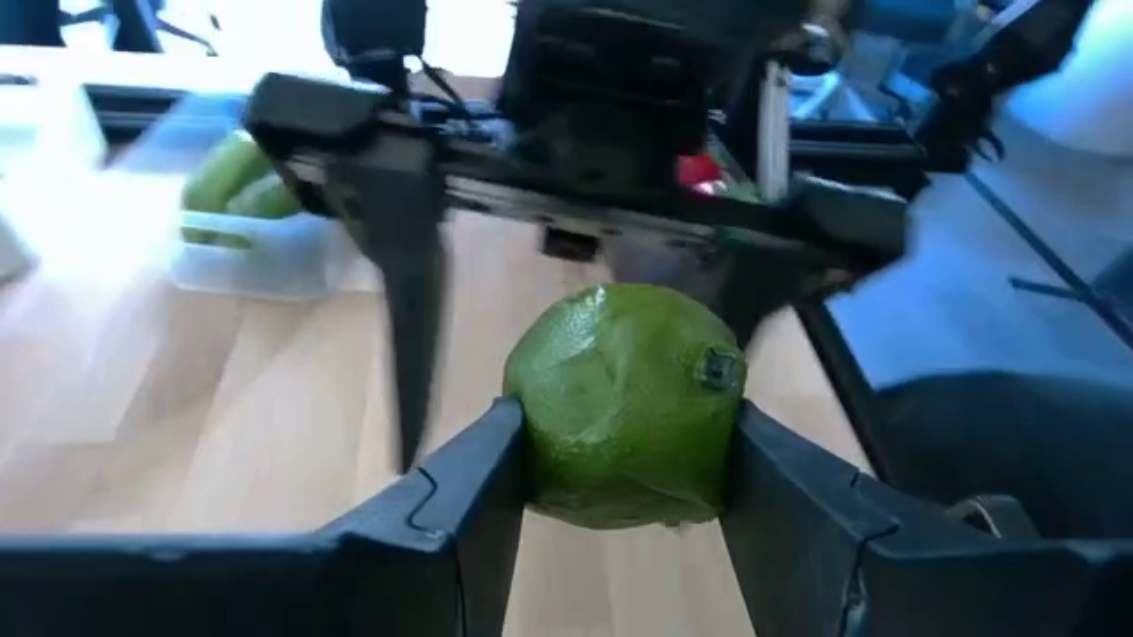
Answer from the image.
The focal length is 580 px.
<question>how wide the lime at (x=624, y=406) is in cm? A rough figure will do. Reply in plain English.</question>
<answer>The lime at (x=624, y=406): about 4 cm.</answer>
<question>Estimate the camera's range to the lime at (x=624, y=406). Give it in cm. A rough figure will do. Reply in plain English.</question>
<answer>9 cm or so.</answer>
